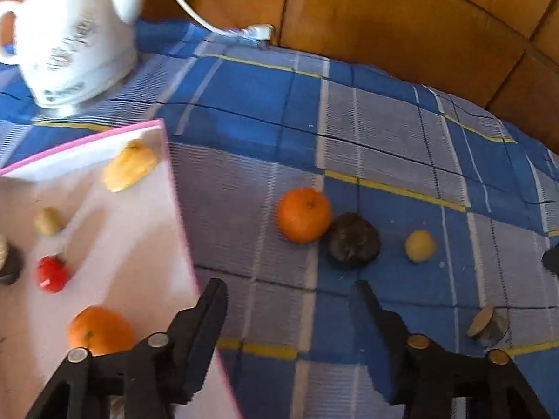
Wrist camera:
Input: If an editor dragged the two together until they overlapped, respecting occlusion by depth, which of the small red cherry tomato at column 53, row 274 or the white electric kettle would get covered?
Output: The white electric kettle
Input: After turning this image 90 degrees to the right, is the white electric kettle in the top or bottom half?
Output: Top
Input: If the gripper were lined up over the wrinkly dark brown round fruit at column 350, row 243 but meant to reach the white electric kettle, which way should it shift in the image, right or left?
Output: Left
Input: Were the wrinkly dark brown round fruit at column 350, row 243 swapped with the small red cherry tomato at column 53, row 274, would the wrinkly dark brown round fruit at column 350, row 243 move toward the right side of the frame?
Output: No
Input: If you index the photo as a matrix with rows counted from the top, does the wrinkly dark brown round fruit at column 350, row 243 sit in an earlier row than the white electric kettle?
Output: No
